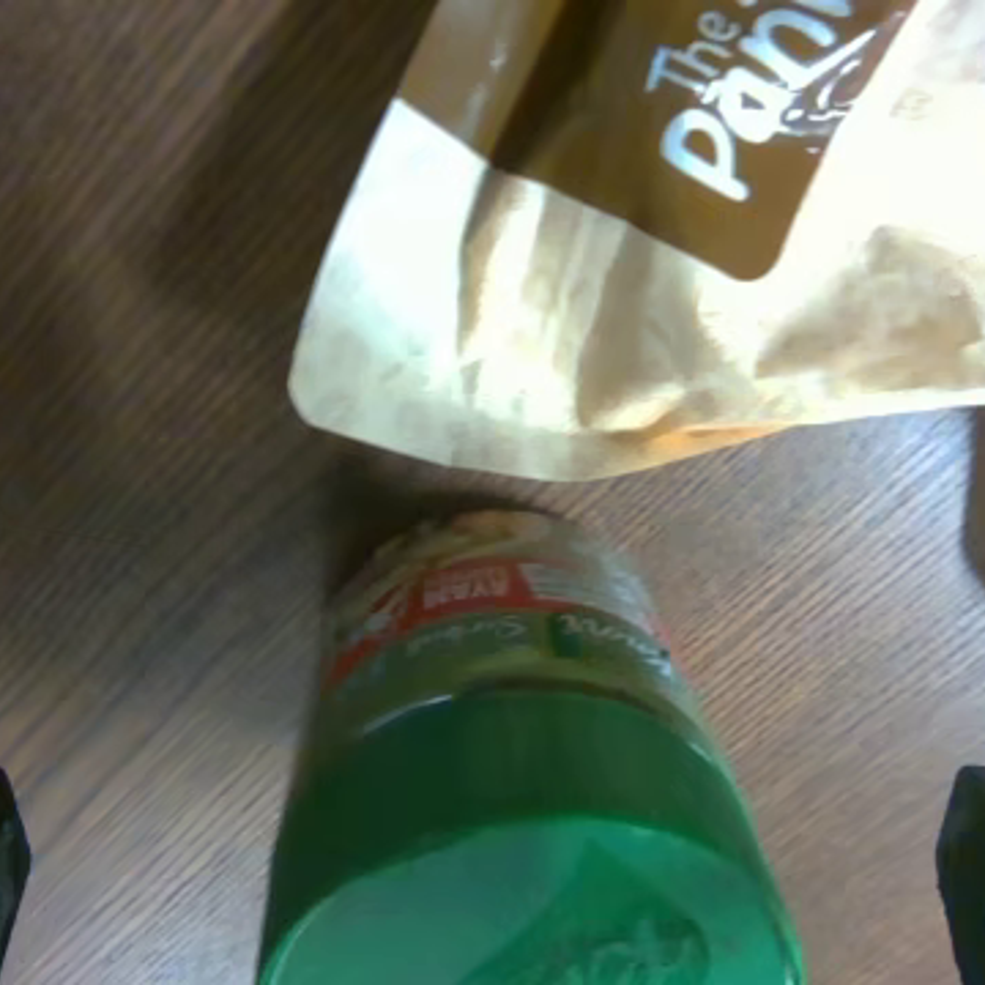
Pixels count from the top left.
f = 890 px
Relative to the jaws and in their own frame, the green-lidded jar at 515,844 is 0.3 cm to the right, 0.1 cm down and 0.3 cm back.
